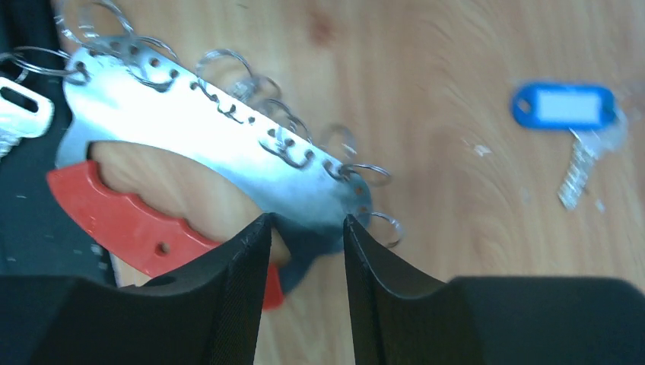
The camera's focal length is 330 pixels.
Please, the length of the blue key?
Measured along its longest side, the blue key is about 0.049 meters.
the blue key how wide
The true width of the blue key is 0.022 meters.
